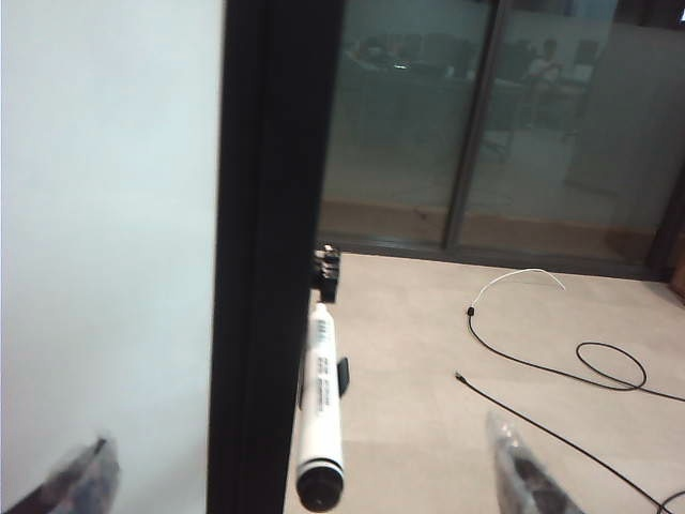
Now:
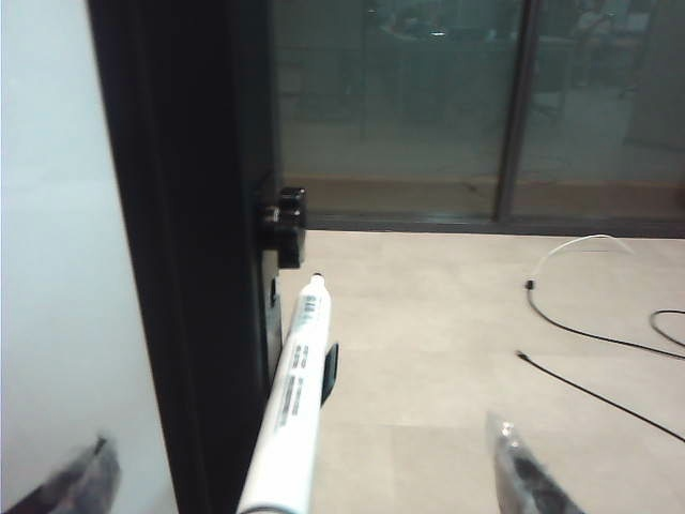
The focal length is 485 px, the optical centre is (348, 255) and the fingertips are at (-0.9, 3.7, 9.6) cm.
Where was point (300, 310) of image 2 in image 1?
[314, 330]
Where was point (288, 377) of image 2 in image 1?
[317, 379]
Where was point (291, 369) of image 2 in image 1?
[318, 374]
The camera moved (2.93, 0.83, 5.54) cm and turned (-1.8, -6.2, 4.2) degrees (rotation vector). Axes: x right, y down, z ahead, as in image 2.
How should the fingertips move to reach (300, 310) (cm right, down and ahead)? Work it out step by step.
In image 1: (314, 330)
Lens distortion: small
Corrected for the turn = (314, 330) rotated by (1.8, 6.2, -4.2) degrees = (372, 315)
Shift in x = 372 - 300 = 72 px
Pixels from centre = 372 - 348 = 24 px
Depth = (focal length × move right - pixels from centre × move ahead) / shift = (485 × 2.93 - 24 × 5.54) / 72 = (1421.05 - 132.96) / 72 = 1288.09 / 72 = 17.9 cm
Right of the camera = (x - centre x) × depth / focal length = (300 - 348) × 17.9 / 485 = -1.8 cm
Down from the camera = (y - centre y) × depth / focal length = (310 - 255) × 17.9 / 485 = 2.0 cm
From the fingertips = (right, down, depth) - fingertips = (-1.8, 2.0, 17.9) - (-0.9, 3.7, 9.6) = (-0.9, -1.7, 8.3) cm
Is that point where the fingertips would close? no
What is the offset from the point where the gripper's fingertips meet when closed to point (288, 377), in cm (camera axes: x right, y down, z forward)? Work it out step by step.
In image 1: (317, 379)
Lens distortion: small
Corrected for the turn = (317, 379) rotated by (1.8, 6.2, -4.2) degrees = (378, 363)
Shift in x = 378 - 288 = 90 px
Pixels from centre = 378 - 348 = 30 px
Depth = (focal length × move right - pixels from centre × move ahead) / shift = (485 × 2.93 - 30 × 5.54) / 90 = (1421.05 - 166.2) / 90 = 1254.85 / 90 = 13.9 cm
Right of the camera = (x - centre x) × depth / focal length = (288 - 348) × 13.9 / 485 = -1.7 cm
Down from the camera = (y - centre y) × depth / focal length = (377 - 255) × 13.9 / 485 = 3.5 cm
From the fingertips = (right, down, depth) - fingertips = (-1.7, 3.5, 13.9) - (-0.9, 3.7, 9.6) = (-0.8, -0.2, 4.3) cm
Is that point where the fingertips would close? no
